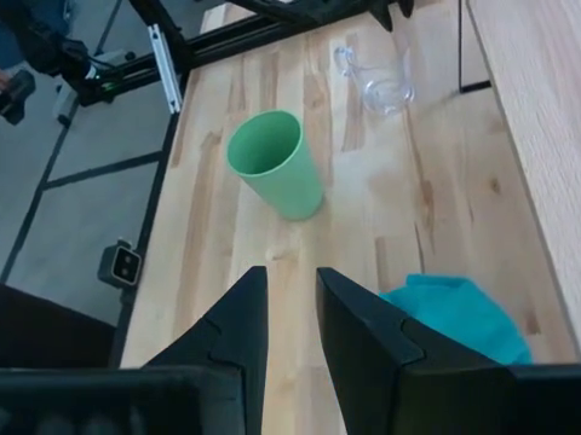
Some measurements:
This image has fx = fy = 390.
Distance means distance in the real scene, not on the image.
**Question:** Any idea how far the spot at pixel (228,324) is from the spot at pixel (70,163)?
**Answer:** 2.58 m

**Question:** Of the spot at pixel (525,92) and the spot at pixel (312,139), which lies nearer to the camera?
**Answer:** the spot at pixel (525,92)

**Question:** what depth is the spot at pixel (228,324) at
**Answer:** 0.07 m

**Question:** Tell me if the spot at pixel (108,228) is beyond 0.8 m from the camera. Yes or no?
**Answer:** yes

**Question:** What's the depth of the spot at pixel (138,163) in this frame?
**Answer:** 2.03 m

